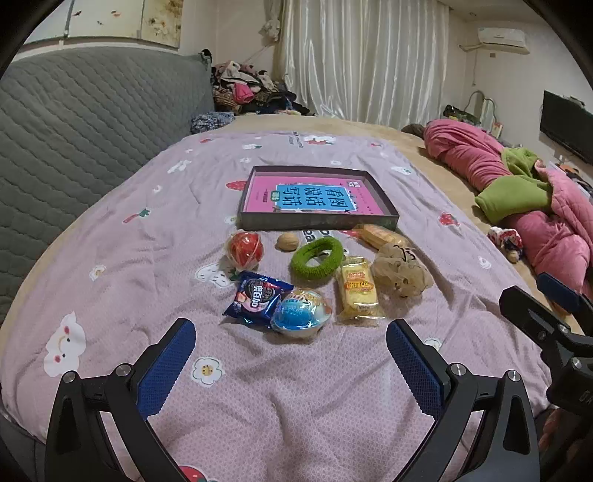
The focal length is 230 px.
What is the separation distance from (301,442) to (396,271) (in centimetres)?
21.7

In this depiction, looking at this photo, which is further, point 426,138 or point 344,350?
point 426,138

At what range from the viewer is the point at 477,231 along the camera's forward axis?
1.433 ft

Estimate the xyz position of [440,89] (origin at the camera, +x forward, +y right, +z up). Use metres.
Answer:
(2.023, 2.027, 2.265)

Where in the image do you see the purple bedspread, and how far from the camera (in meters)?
(148,259), 0.317 meters

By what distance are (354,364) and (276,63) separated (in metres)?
2.915

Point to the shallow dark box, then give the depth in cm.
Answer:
(315, 222), 40.9 cm

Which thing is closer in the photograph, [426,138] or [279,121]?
[426,138]

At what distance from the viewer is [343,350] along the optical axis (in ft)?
0.732

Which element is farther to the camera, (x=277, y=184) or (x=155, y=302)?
(x=277, y=184)

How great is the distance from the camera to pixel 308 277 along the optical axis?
0.972ft

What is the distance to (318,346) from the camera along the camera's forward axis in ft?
0.747

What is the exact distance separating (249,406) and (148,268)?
251 millimetres

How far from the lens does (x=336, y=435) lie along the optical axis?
156 mm

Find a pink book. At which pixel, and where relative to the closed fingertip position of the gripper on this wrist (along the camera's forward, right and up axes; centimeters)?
[311, 194], offset (37.6, 4.2, 16.9)

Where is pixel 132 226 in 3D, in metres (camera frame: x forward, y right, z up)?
(0.365, -0.313, 0.054)

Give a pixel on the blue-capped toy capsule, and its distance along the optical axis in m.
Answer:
(301,313), 0.218 m

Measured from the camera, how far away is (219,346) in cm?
22.5

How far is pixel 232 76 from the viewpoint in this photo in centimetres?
153.5

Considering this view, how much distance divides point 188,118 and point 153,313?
4.210ft

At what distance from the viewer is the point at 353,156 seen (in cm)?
70.5
